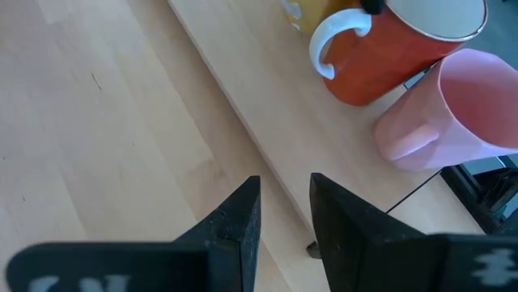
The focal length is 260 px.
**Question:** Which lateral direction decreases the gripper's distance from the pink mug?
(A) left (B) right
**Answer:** B

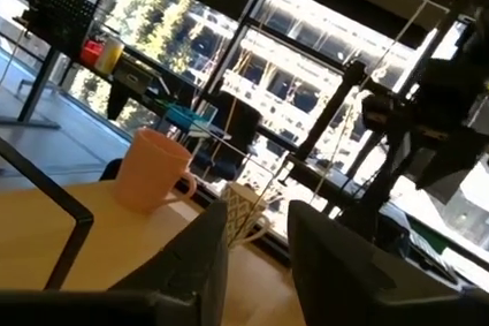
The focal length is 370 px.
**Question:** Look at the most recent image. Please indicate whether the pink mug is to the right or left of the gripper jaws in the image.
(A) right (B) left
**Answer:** B

